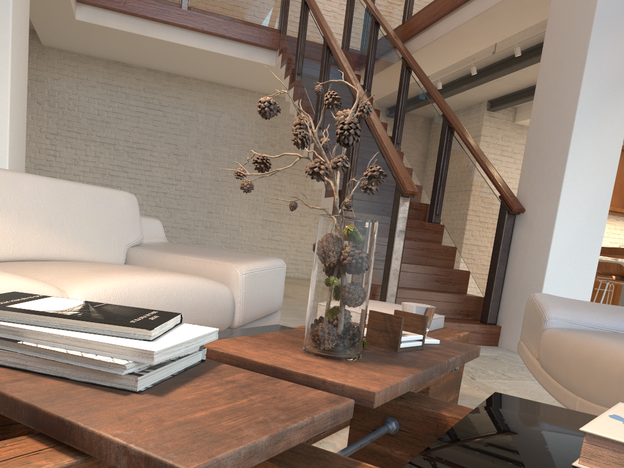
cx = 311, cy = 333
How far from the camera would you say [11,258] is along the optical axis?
2.08m

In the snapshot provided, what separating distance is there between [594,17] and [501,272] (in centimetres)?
173

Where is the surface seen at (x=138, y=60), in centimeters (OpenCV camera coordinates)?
(-246, -386, 754)

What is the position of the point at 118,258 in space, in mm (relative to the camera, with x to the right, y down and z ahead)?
(-916, -355, 2516)

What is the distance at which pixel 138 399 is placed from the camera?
2.21 ft

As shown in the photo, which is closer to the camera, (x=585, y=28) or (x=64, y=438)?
(x=64, y=438)

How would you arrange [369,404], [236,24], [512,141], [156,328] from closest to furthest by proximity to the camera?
1. [156,328]
2. [369,404]
3. [236,24]
4. [512,141]

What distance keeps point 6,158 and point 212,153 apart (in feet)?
20.3

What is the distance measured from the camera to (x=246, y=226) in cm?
876

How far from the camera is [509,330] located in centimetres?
398

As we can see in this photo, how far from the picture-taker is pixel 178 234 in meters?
8.44

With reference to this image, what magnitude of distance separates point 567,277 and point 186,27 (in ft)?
18.3

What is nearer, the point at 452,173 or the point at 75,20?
the point at 452,173

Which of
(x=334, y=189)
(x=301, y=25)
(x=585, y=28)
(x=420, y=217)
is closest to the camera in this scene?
(x=334, y=189)

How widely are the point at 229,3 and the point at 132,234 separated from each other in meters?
5.54

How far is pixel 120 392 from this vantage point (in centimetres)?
69

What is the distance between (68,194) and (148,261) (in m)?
0.44

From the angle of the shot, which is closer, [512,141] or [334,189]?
[334,189]

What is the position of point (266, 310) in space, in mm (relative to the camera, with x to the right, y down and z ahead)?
(-210, -104, 2452)

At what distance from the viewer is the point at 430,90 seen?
5046 millimetres

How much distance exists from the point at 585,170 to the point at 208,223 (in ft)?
20.1

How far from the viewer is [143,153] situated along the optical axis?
8.05 metres

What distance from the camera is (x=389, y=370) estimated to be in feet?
3.32
